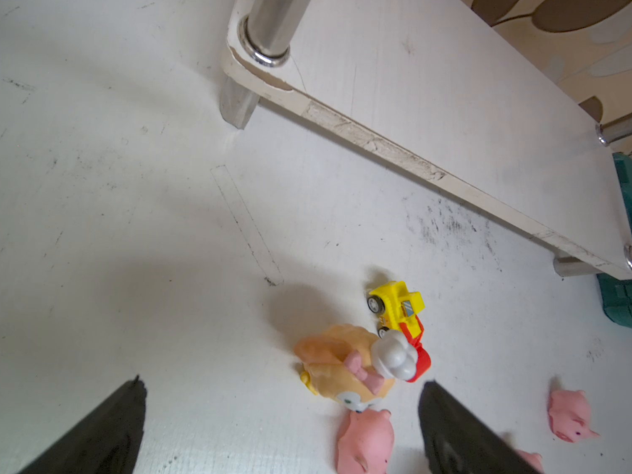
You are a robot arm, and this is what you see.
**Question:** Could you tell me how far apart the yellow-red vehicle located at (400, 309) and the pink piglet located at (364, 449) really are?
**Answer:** 9.0 centimeters

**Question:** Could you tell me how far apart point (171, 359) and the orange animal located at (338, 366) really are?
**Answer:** 9.4 centimeters

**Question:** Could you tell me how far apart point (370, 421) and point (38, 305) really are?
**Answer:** 20.4 centimeters

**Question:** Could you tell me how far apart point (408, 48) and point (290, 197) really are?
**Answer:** 14.3 centimeters

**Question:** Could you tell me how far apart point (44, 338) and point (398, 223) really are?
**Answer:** 26.6 centimeters

